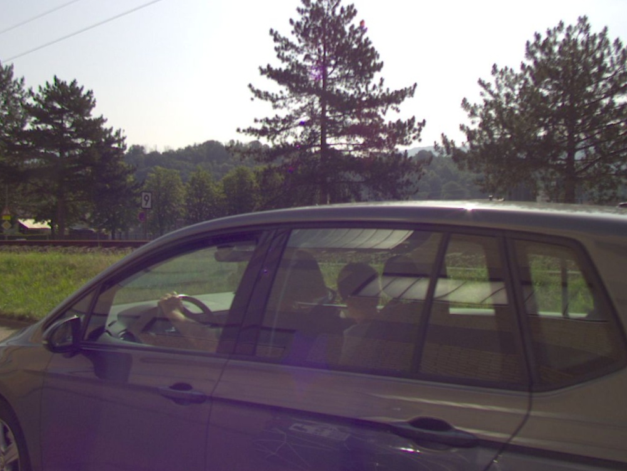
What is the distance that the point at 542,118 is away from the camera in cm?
2175

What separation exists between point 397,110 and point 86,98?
26.7 metres

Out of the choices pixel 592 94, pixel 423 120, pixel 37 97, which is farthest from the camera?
pixel 37 97

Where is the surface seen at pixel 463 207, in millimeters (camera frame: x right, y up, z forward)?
(432, 79, 1851)

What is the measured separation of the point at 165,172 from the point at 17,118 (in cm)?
2800

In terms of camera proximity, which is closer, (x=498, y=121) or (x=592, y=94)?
(x=592, y=94)

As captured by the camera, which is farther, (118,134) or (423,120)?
(118,134)

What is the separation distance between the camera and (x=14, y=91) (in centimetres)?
5116

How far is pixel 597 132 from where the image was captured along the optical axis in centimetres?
2580

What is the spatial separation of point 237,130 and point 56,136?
64.9 ft

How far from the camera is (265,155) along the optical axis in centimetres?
3095

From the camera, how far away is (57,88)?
44.2m

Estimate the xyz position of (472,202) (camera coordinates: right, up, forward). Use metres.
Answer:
(0.51, 0.10, 2.05)

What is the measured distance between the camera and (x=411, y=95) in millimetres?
29369

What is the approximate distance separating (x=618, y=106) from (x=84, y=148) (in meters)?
32.0

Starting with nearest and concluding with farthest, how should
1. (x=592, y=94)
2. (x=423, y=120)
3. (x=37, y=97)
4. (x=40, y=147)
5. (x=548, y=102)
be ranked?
(x=592, y=94), (x=548, y=102), (x=423, y=120), (x=40, y=147), (x=37, y=97)

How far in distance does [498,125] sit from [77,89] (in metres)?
32.9

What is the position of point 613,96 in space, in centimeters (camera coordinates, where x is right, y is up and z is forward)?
(1028, 463, 2211)

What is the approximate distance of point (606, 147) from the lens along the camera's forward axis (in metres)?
24.5

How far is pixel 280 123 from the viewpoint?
94.6 ft

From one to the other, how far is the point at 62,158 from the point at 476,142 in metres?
33.6

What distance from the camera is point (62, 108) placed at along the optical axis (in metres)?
45.2

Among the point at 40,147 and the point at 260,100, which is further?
the point at 40,147
